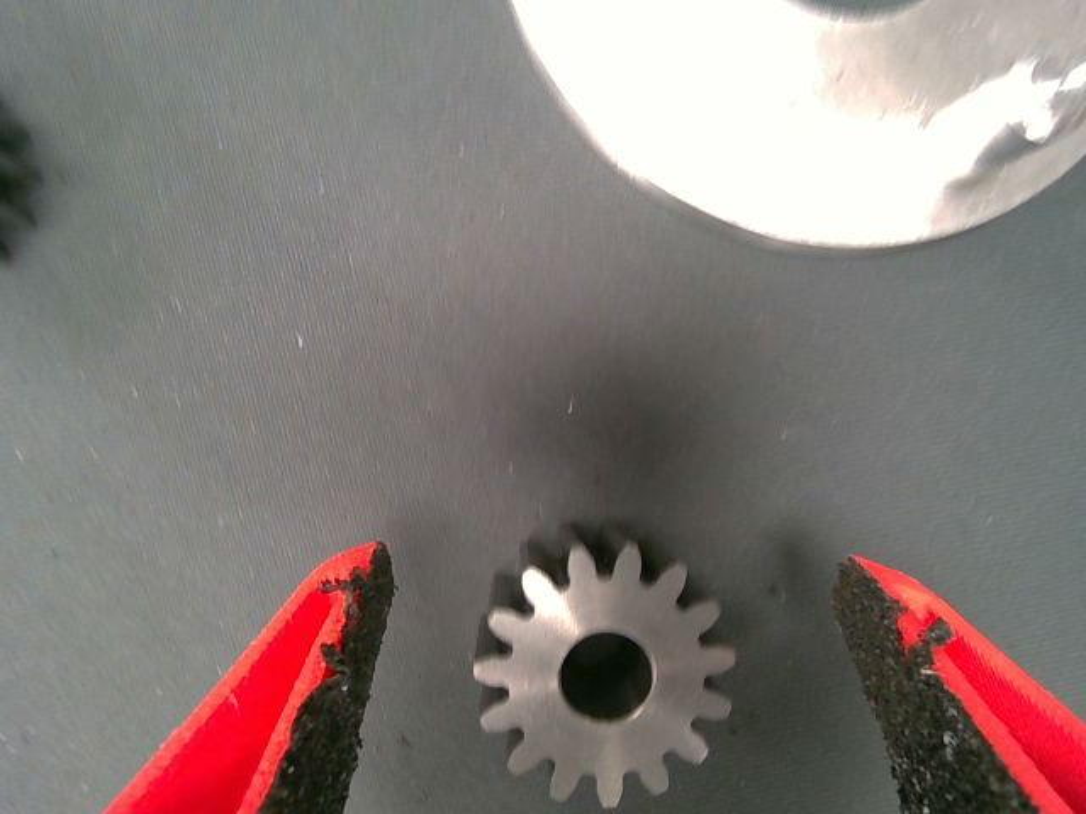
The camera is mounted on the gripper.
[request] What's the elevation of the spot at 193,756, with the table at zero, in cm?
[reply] Its height is 6.4 cm.
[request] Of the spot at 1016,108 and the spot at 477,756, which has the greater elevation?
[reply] It's the spot at 1016,108.
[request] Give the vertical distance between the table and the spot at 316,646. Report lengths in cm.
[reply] It's 5.2 cm up.
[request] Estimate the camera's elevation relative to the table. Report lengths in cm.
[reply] It's 12.8 cm up.
